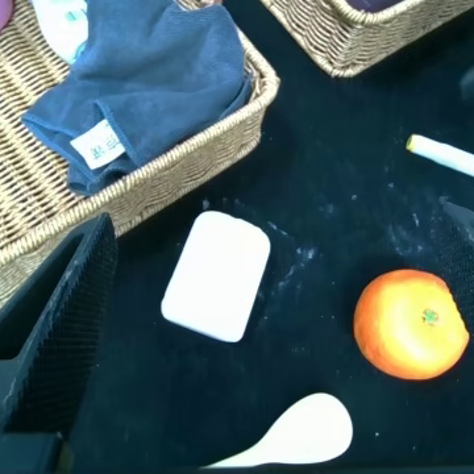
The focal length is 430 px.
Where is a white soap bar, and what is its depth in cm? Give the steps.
Pixel: (215, 282)
Edge pixels: (198, 330), (238, 219)
Apparent size = √((238 − 198)² + (330 − 219)²) = 118 px
True size ≈ 8.5 cm
Depth = focal length × true size / apparent size = 430 × 8.5 / 118 = 31.0 cm
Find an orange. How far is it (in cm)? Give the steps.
Pixel: (411, 335)
Edge pixels: (384, 275), (431, 377)
Apparent size = √((431 − 384)² + (377 − 275)²) = 112 px
True size ≈ 7.0 cm
Depth = focal length × true size / apparent size = 430 × 7.0 / 112 = 26.9 cm
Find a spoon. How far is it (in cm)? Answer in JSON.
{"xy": [306, 439], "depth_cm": 27.9}
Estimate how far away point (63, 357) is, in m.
0.083
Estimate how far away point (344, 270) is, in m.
0.334
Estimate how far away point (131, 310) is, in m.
0.301
